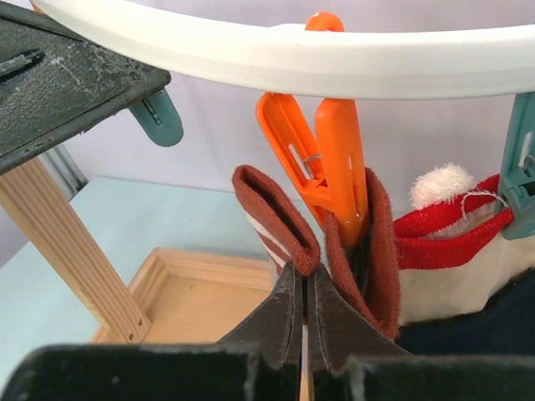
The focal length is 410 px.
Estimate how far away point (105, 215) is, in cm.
73.7
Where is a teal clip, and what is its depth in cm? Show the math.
Pixel: (154, 112)
Edge pixels: (144, 129), (177, 112)
Span in pixels = √((177 - 144)² + (129 - 112)²) = 37 px
Physical span ≈ 1.5 cm
Distance from the camera = focal length × physical span / span in pixels = 410 × 1.5 / 37 = 16.6 cm
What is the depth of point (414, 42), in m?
0.083
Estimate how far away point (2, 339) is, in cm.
56.8
